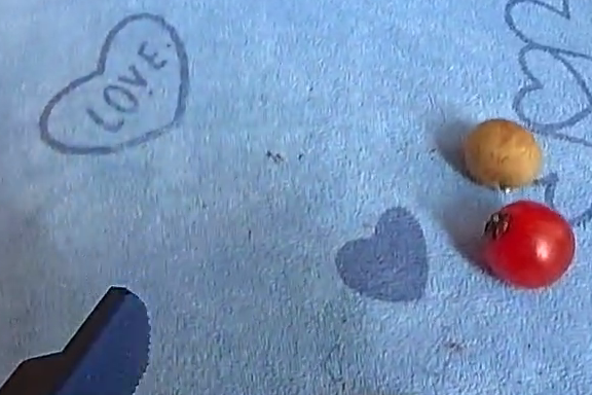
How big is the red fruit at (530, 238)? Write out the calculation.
Physical size: about 2.7 cm
Endpoints: (508, 283), (547, 205)
Size in the image = sqrt((547 - 508)^2 + (283 - 205)^2) = 87 px
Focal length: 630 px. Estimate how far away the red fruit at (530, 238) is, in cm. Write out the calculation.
Distance from the camera = focal length * physical size / size in the image = 630 * 2.7 / 87 = 19.6 cm
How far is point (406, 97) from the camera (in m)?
0.261
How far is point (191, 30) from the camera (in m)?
0.270
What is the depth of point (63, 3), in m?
0.271
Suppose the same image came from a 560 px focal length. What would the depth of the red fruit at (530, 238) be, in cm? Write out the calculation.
Distance from the camera = focal length * physical size / size in the image = 560 * 2.7 / 87 = 17.4 cm
